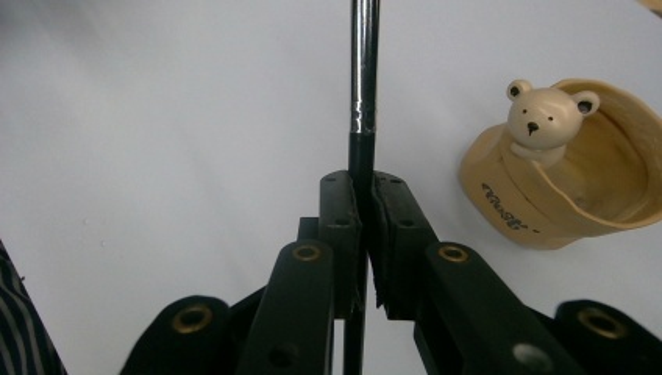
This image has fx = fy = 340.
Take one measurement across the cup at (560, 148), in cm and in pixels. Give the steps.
Real size ≈ 9.1 cm
Endpoints: (560, 82), (560, 247)
Size in the image = 247 - 82 = 165 px
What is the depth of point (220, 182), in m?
0.243
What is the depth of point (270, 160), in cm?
24.7
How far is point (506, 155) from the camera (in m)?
0.171
